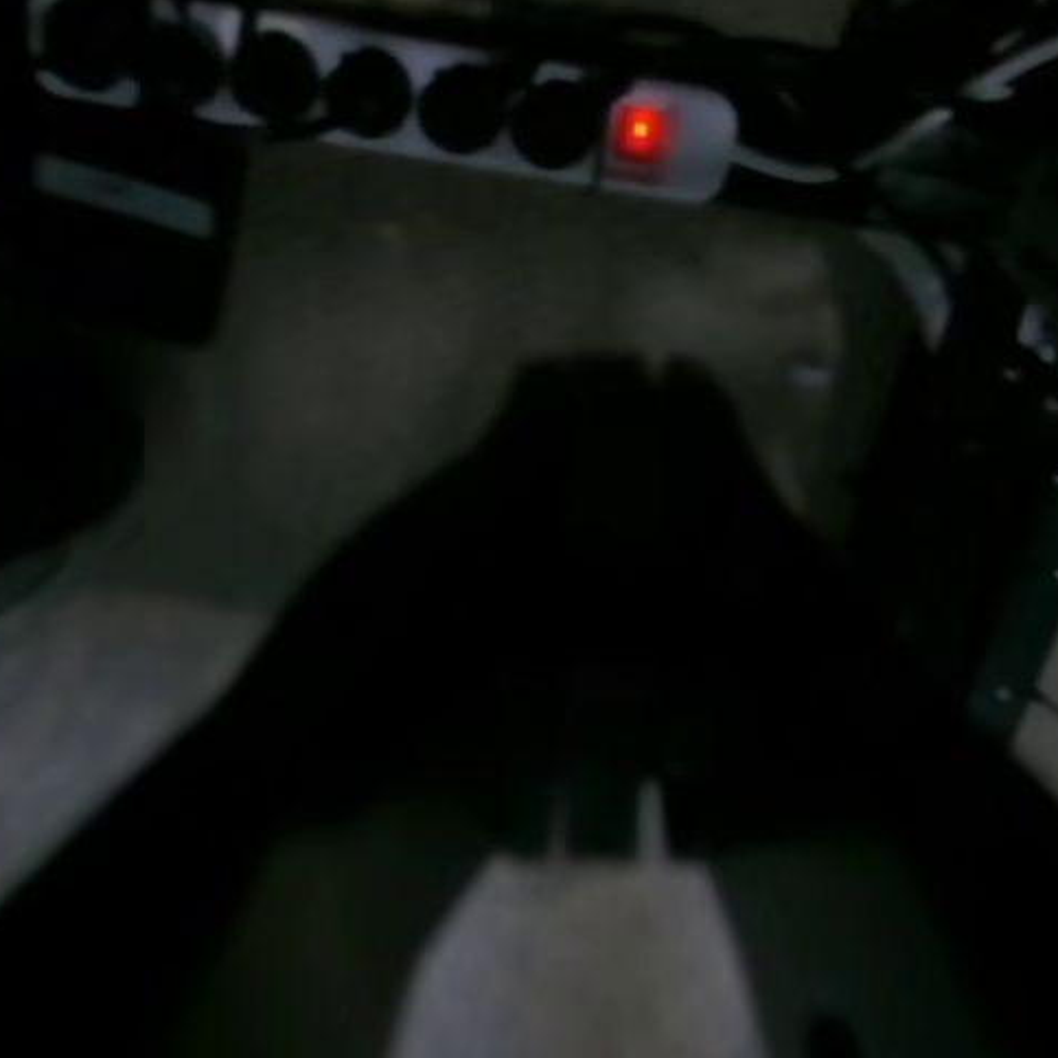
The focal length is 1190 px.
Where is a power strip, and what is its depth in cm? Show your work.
Pixel: (638, 139)
Endpoints: (28, 30), (732, 151)
Size in pixels = √((732 - 28)² + (151 - 30)²) = 714 px
Physical size ≈ 31.3 cm
Depth = focal length × physical size / size in pixels = 1190 × 31.3 / 714 = 52.2 cm
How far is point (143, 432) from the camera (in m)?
0.725
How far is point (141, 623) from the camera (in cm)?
78.8
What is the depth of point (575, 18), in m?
0.594
